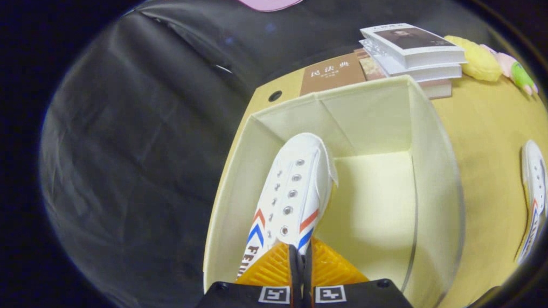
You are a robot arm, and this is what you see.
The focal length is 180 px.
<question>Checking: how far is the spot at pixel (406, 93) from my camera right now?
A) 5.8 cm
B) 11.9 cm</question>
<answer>B</answer>
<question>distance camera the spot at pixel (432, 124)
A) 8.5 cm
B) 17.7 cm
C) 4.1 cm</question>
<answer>A</answer>
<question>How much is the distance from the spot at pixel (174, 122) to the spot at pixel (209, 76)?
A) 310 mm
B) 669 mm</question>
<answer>A</answer>
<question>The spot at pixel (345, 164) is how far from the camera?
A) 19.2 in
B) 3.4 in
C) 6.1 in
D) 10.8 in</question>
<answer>D</answer>
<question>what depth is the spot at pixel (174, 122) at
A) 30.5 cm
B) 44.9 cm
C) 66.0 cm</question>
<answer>C</answer>
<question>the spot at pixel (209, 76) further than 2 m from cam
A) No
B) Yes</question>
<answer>A</answer>
